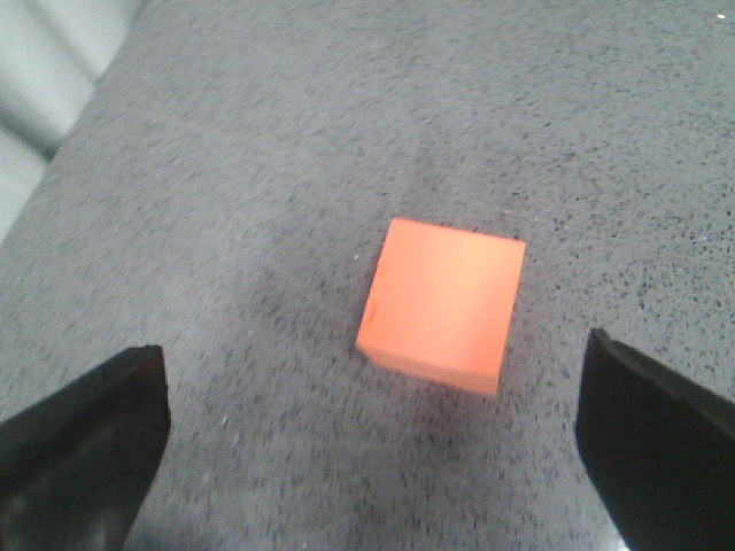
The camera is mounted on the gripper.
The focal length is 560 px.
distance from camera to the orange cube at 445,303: 24 centimetres
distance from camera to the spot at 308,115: 37 centimetres
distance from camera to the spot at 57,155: 40 centimetres
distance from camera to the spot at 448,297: 24 centimetres
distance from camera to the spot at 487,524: 26 centimetres
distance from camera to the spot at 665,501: 8 centimetres
